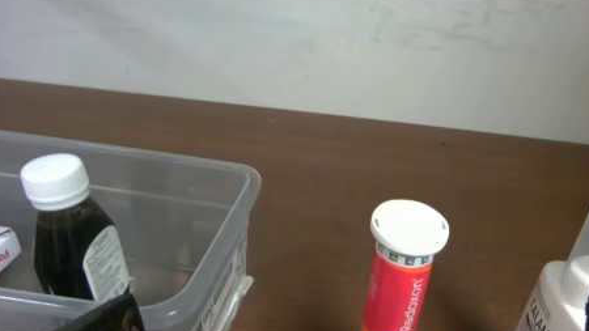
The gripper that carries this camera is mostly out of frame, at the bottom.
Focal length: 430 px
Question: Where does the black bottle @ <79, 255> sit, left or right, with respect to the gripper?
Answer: left

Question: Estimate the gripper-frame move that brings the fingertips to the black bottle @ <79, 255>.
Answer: 15.7 cm left, 8.0 cm down, 12.7 cm forward

